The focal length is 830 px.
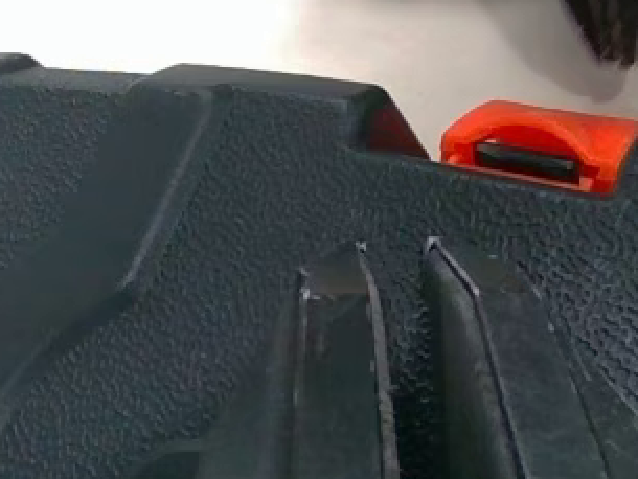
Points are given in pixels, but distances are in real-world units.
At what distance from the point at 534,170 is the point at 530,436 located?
6.2 cm

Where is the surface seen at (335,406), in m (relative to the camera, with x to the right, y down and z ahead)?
(0.001, 0.014, 0.068)

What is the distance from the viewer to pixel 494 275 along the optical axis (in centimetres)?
9.3

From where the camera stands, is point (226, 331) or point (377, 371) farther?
point (226, 331)

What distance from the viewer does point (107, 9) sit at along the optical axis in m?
0.199

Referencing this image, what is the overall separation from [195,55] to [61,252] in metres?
0.074

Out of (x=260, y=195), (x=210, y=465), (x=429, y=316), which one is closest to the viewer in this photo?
(x=210, y=465)

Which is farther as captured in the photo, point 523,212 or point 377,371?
point 523,212

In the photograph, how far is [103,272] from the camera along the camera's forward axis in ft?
0.408

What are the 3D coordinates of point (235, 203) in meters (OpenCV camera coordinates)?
(-0.012, -0.005, 0.122)

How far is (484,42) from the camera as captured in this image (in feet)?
0.548

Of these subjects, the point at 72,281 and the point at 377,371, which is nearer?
the point at 377,371

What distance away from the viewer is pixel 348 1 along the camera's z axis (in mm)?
182

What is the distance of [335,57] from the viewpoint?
17.7 cm

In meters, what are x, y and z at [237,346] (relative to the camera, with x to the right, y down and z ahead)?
(-0.011, 0.014, 0.112)

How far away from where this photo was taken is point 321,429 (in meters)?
0.065

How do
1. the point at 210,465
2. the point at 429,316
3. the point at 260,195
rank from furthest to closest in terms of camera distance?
the point at 260,195 → the point at 429,316 → the point at 210,465

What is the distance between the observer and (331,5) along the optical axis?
0.183 m

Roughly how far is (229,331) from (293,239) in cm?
1.6

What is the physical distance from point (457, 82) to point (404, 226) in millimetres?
64

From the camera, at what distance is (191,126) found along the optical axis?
130mm

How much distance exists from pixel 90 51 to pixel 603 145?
0.127 metres

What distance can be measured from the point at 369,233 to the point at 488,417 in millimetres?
48
